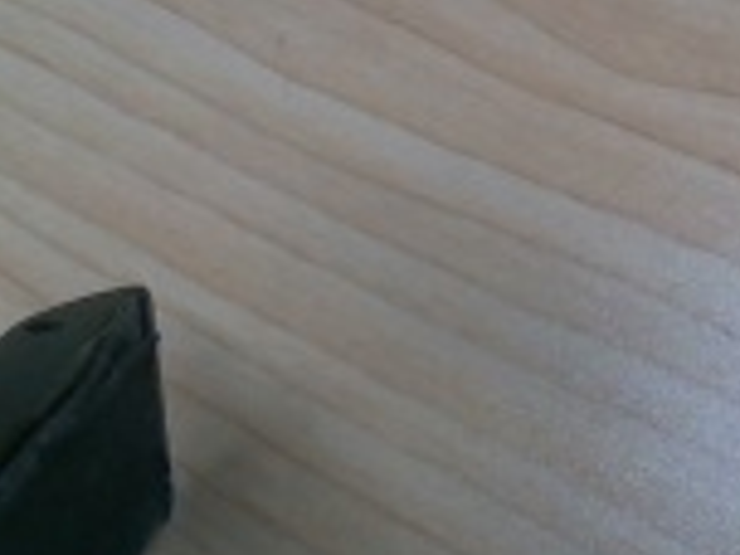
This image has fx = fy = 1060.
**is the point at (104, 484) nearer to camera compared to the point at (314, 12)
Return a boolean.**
true

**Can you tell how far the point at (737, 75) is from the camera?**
12.6 cm

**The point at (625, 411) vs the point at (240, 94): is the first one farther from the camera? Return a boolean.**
false

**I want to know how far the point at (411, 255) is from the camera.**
11.9 cm

